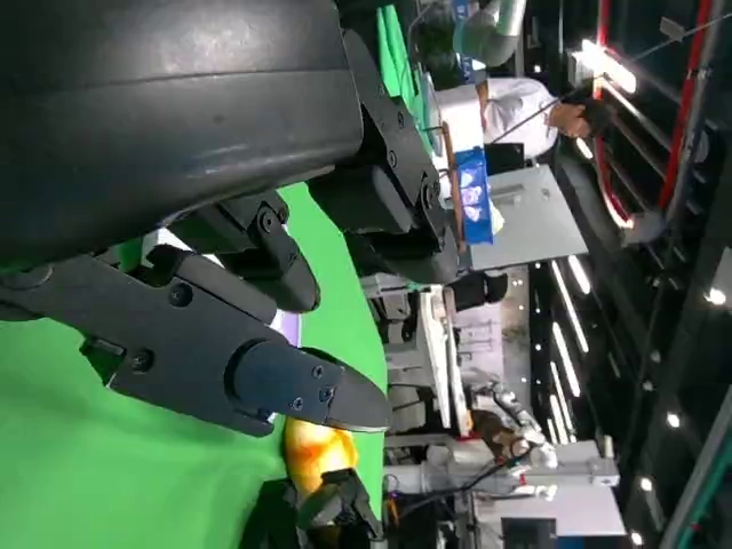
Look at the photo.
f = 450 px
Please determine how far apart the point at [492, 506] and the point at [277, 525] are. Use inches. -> 118.2
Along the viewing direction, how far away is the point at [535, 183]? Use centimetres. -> 169.9
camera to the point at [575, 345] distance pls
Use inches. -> 220.0
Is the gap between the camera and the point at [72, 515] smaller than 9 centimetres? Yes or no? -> No.
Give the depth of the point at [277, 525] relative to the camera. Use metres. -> 0.303
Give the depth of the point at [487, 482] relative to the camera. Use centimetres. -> 249.9
